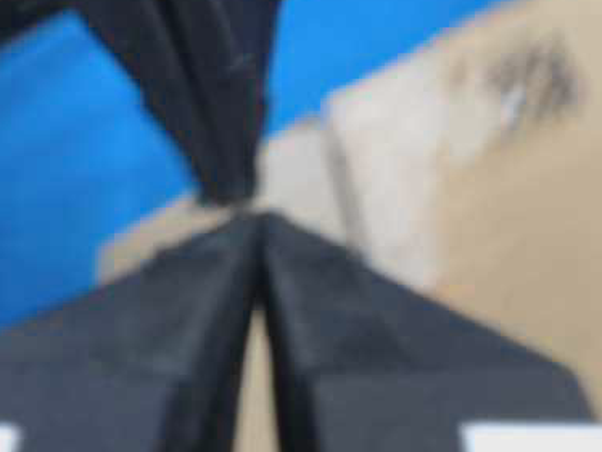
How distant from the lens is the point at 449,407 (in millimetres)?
69

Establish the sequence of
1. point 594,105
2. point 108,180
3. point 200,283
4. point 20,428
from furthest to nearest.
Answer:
1. point 108,180
2. point 594,105
3. point 200,283
4. point 20,428

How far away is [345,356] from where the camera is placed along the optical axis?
7.7 cm

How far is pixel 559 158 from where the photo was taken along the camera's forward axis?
0.928ft

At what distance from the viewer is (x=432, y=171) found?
308mm

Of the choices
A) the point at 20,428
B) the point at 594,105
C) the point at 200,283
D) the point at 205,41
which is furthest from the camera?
the point at 594,105

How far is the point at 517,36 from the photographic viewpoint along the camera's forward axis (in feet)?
1.04

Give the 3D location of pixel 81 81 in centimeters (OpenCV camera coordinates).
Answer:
(-13.0, -8.6, 60.1)

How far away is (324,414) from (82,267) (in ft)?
1.46

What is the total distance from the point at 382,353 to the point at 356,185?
0.25m

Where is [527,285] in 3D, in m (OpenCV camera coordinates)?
(0.058, 0.015, 0.267)

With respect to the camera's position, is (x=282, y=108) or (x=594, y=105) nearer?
(x=594, y=105)

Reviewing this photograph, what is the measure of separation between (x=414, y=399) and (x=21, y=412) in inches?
1.02

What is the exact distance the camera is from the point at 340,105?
348 millimetres

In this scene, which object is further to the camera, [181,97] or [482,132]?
[482,132]

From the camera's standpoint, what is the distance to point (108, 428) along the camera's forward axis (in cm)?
6.5

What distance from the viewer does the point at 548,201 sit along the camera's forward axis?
0.910 feet

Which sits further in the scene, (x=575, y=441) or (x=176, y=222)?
(x=176, y=222)

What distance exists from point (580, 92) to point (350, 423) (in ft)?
0.79

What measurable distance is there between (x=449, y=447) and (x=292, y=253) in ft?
0.17

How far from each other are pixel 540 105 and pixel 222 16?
13.5 cm

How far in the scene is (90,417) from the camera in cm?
6.6

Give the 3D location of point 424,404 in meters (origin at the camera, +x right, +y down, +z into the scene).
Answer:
(0.008, 0.012, 0.069)
